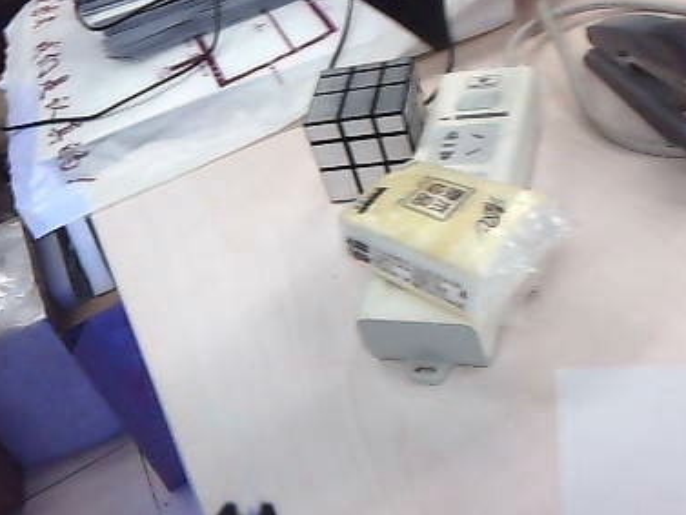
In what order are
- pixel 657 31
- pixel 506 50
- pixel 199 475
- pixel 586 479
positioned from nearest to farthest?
pixel 586 479 < pixel 199 475 < pixel 657 31 < pixel 506 50

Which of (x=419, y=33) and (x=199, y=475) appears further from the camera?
(x=419, y=33)

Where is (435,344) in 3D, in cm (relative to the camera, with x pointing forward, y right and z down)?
(36.3, 4.0, 3.8)

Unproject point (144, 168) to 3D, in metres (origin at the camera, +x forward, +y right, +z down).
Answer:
(0.564, -0.137, -0.061)

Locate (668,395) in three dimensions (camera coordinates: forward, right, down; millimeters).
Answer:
(336, 128, 54)

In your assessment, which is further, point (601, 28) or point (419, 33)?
point (601, 28)

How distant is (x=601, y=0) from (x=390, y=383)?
1.078ft

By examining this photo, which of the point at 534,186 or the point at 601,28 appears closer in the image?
the point at 534,186

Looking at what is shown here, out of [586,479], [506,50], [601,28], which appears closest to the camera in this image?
[586,479]

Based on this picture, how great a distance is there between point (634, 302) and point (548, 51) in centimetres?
22.7

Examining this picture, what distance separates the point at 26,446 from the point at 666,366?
4.375ft

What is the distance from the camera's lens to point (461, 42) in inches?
22.66

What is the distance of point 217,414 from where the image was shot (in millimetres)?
392

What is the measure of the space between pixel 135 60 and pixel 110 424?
98.0 centimetres

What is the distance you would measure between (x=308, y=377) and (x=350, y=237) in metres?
0.07

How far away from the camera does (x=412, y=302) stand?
0.36 meters

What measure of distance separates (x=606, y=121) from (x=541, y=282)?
129 mm

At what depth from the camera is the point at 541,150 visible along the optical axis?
0.47m

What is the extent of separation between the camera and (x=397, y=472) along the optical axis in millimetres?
344

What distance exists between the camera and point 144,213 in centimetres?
53.0

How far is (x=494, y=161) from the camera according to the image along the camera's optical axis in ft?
1.36

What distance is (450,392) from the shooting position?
0.37 m

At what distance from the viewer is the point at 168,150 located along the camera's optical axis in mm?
569
